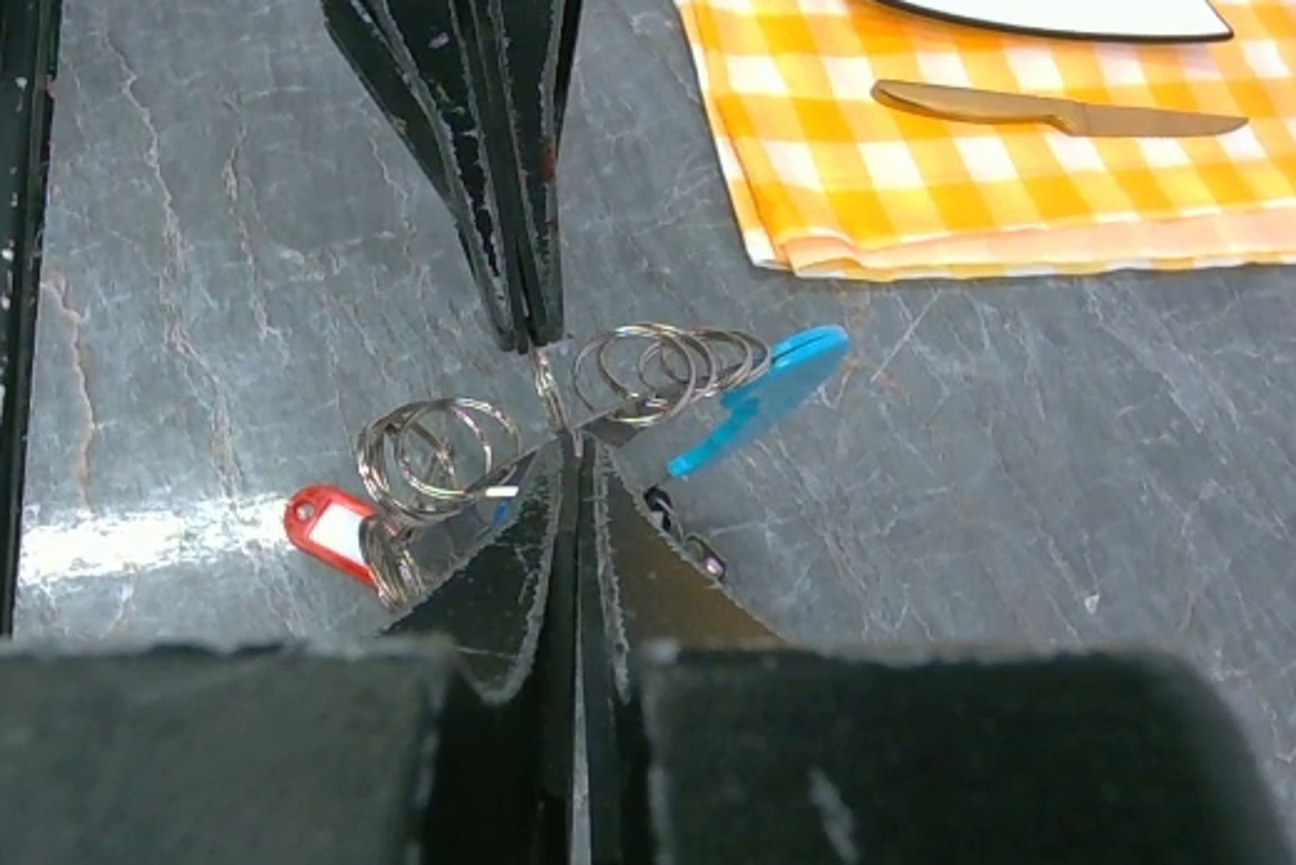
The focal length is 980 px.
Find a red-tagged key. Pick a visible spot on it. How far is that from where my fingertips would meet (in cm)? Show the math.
Where the fingertips would meet: at (581, 475), depth ~ 14.9 cm
Red-tagged key: at (325, 517), depth ~ 31.4 cm
Forward = object depth - fingertip depth = 31.4 - 14.9 = 16.5 cm
Right of the fingertips ~ -8.5 cm
Down from the fingertips ~ 3.7 cm
Distance = sqrt(forward**2 + right**2 + down**2) = sqrt(16.5**2 + (-8.5)**2 + 3.7**2) = 18.9 cm
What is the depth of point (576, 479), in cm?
13.3
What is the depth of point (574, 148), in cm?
40.6
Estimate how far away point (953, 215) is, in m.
0.427
